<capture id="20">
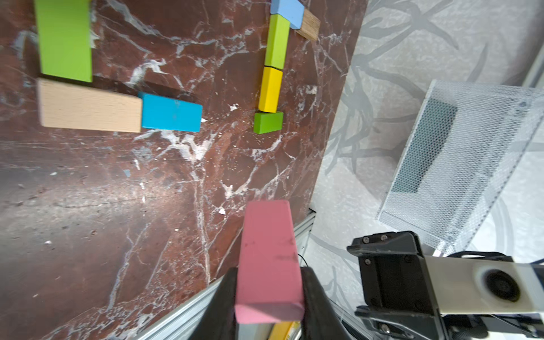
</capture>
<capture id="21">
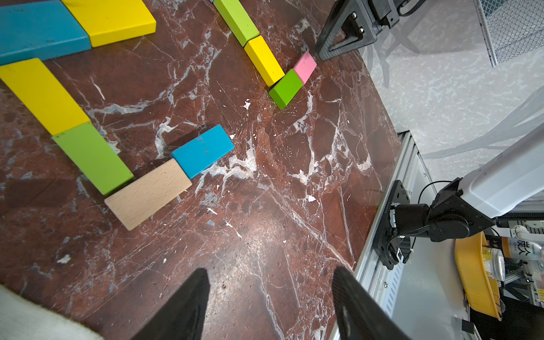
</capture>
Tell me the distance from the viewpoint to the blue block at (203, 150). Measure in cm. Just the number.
19.5
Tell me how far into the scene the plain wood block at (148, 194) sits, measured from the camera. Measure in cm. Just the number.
16.1
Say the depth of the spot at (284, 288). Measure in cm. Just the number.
24.0
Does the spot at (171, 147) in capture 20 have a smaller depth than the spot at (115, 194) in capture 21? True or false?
false
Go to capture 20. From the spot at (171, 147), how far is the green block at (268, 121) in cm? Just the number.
15.7
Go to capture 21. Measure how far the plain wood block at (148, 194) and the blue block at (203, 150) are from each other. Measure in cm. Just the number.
6.1
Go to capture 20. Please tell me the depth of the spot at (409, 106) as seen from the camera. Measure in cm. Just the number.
54.3
